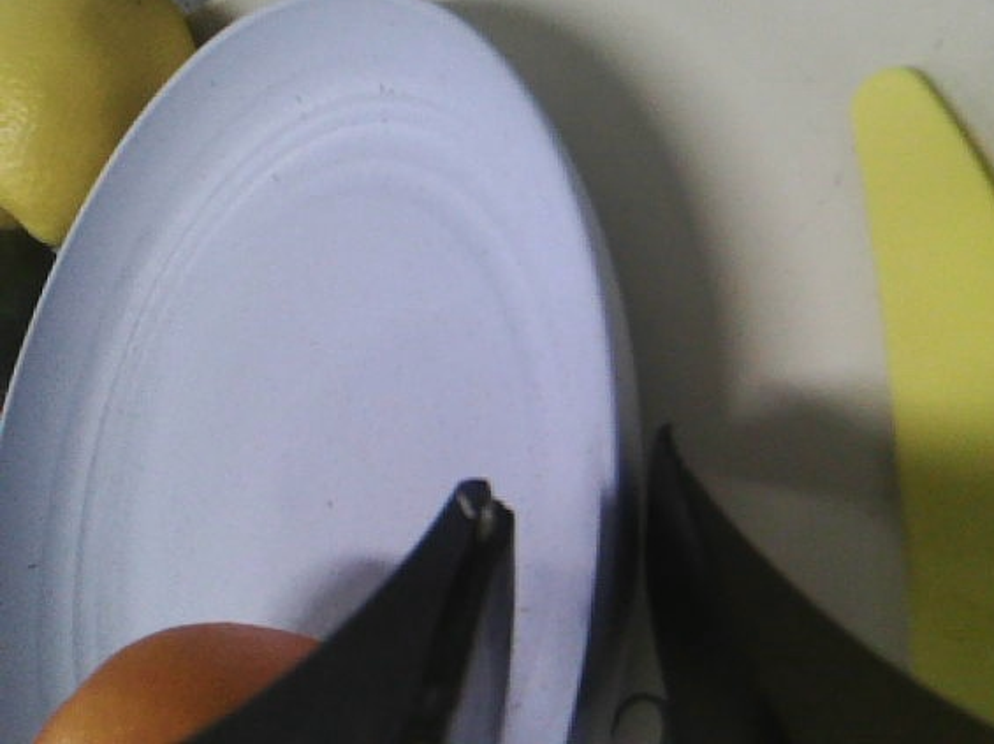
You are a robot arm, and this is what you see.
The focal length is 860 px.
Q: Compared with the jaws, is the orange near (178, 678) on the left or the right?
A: left
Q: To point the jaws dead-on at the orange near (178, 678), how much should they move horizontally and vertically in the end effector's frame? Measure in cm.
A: left: 6.0 and down: 2.8
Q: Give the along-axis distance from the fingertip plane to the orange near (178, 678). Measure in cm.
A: 0.5
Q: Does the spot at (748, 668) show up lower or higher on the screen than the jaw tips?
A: lower
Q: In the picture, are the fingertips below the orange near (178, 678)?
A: no
